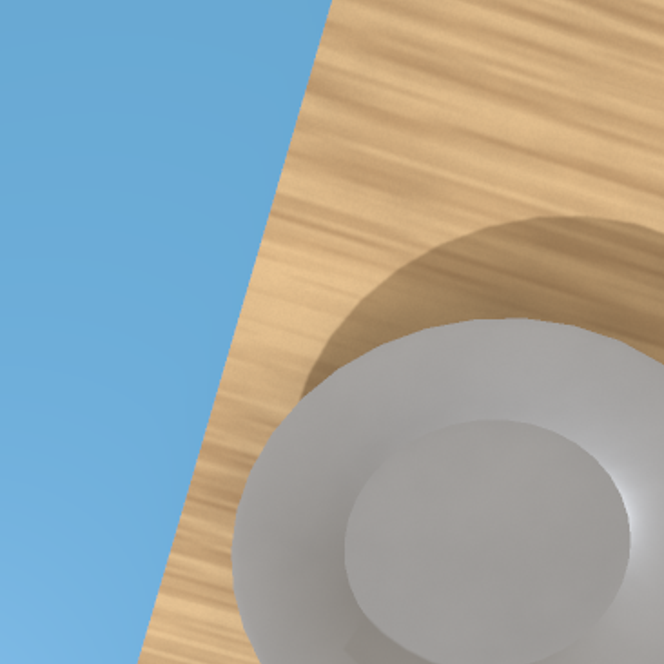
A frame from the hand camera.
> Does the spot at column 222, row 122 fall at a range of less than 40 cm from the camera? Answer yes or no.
Yes.
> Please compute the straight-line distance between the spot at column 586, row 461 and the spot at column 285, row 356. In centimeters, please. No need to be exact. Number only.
10
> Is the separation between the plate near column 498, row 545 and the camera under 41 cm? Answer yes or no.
Yes.
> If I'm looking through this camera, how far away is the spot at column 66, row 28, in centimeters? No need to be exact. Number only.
24
